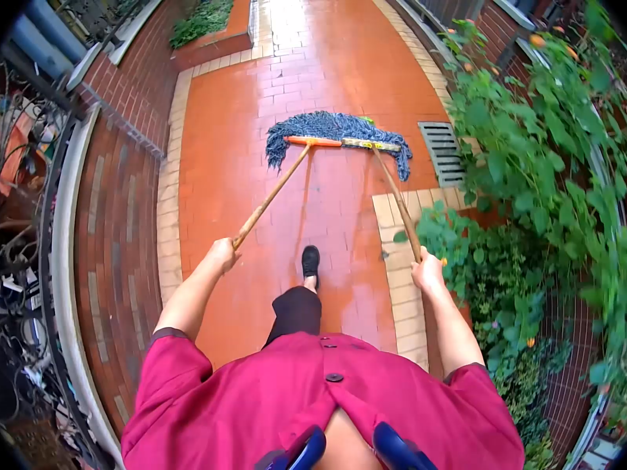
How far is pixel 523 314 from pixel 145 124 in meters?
2.22

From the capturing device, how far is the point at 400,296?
4.315 ft

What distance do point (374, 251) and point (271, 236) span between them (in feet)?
1.90

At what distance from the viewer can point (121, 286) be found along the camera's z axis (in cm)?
96.8

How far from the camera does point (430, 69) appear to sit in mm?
1630

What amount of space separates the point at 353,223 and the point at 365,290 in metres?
0.38

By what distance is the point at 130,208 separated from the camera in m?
1.15

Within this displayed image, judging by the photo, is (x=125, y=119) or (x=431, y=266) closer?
(x=431, y=266)

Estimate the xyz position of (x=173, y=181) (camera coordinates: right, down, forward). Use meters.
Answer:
(-0.990, -0.385, 1.468)

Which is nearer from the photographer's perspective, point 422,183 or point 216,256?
point 216,256

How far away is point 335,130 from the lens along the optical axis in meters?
1.44

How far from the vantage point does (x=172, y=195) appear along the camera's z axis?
1.45 metres

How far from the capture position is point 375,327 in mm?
1230

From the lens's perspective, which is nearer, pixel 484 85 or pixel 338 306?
pixel 484 85

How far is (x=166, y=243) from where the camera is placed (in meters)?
1.38

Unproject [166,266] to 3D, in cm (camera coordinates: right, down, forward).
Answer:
(-95.1, 20.1, 134.2)

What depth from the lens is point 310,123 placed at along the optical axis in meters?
1.46

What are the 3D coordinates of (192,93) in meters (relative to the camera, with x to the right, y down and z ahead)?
(-1.028, -1.212, 1.606)

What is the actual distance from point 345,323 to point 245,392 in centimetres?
114.1

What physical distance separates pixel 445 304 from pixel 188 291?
47.4cm

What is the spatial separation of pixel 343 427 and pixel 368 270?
45.90 inches
